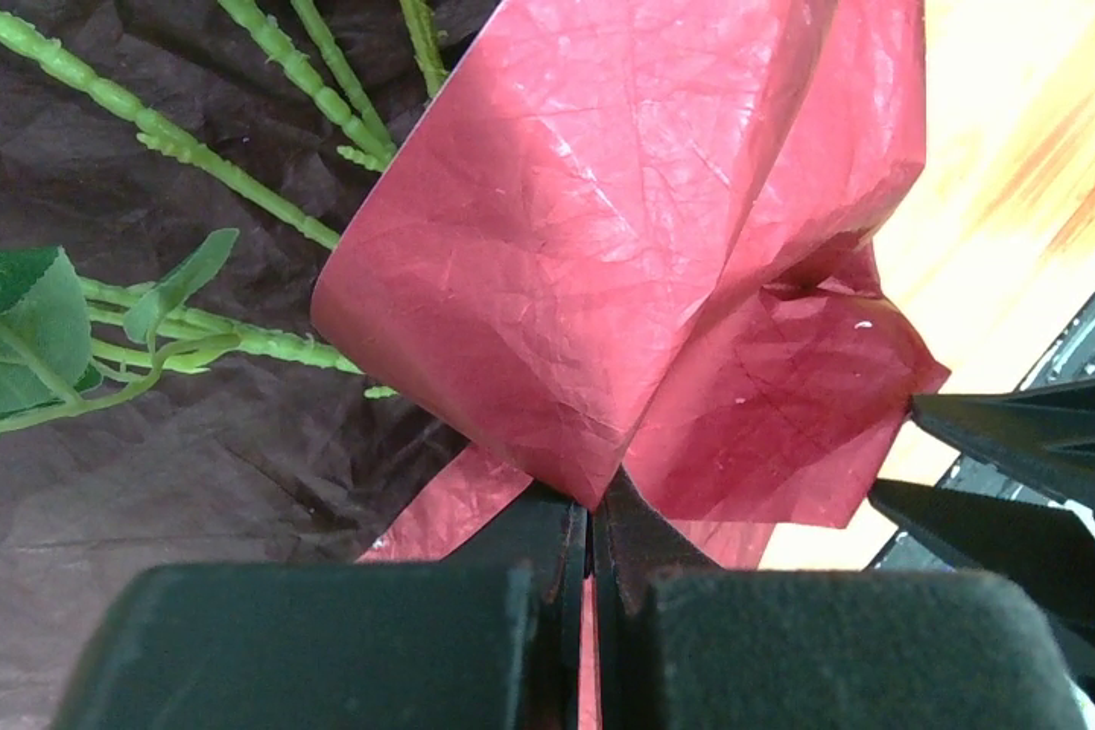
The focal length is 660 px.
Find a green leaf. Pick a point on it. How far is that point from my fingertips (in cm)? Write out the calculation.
Where the fingertips would meet: pixel (590, 453), depth ≈ 14.9 cm
Green leaf: pixel (199, 266), depth ≈ 14.4 cm
Forward = object depth - fingertip depth = 14.4 - 14.9 = -0.5 cm
Right of the fingertips ≈ -8.7 cm
Down from the fingertips ≈ -4.2 cm
Distance = √(forward² + right² + down²) = √((-0.5)² + (-8.7)² + (-4.2)²) = 9.7 cm
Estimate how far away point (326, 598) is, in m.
0.033
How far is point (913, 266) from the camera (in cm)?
31.5
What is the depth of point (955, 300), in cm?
34.1
